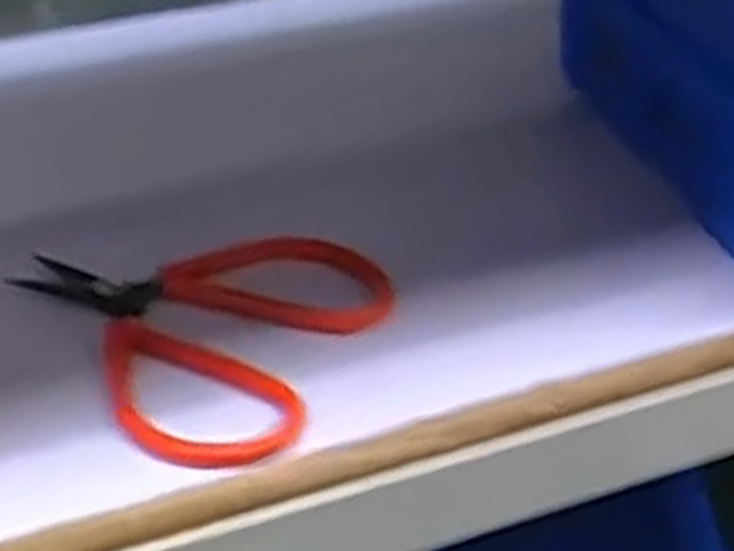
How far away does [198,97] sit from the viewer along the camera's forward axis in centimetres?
60.4

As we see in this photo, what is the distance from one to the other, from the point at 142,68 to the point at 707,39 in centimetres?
31.0

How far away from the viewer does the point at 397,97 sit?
21.58 inches

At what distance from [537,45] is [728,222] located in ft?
0.398

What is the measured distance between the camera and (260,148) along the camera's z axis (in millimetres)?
601

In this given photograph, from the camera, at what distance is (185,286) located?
1.365ft

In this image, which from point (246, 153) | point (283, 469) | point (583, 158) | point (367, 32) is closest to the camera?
point (283, 469)

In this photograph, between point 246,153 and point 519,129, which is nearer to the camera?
point 519,129

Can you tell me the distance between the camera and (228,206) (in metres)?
0.620

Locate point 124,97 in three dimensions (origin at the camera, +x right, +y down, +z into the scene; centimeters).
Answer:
(-11.9, -8.9, 61.3)

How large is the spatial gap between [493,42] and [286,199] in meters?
0.151

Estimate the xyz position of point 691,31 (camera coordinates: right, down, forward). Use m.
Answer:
(0.112, -0.085, 0.405)

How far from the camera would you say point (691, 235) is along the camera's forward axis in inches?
17.37

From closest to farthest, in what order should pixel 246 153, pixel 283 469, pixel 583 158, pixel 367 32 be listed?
pixel 283 469
pixel 583 158
pixel 367 32
pixel 246 153

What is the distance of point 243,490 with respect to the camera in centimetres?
35.8

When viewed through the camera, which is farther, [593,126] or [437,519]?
[437,519]

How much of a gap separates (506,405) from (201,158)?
0.936 ft

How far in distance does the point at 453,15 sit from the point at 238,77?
0.127 metres

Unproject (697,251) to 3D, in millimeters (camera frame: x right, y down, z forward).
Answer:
(124, -9, 440)

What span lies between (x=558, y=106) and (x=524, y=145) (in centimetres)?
2.5

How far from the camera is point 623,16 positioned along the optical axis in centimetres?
45.0

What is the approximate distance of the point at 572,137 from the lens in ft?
1.593

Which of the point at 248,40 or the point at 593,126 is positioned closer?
the point at 593,126
